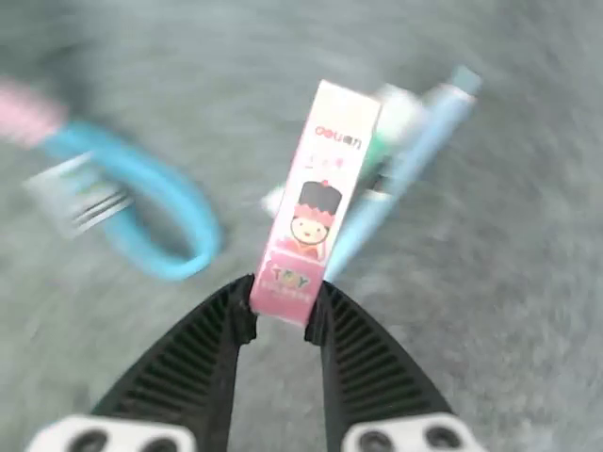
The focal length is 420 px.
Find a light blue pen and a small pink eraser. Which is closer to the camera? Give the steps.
Light blue pen: pixel (453, 103), depth: about 21.1 cm
Small pink eraser: pixel (342, 118), depth: about 11.1 cm
Compare the depths: 11.1 < 21.1
Closer: small pink eraser
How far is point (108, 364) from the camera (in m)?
0.21
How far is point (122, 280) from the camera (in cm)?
21.0
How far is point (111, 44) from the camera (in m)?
0.19
